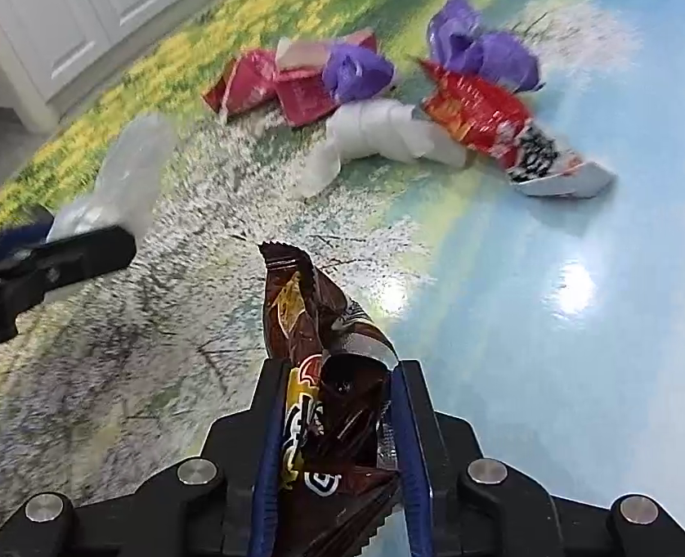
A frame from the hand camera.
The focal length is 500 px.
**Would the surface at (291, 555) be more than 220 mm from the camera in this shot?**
no

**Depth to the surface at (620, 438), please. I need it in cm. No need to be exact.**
Its depth is about 14 cm.

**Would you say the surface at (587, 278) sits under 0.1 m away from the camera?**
no

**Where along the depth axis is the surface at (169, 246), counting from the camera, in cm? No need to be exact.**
26 cm from the camera.

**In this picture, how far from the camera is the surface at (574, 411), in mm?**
It's 152 mm away.

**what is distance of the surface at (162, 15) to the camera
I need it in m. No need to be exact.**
1.84 m from the camera.

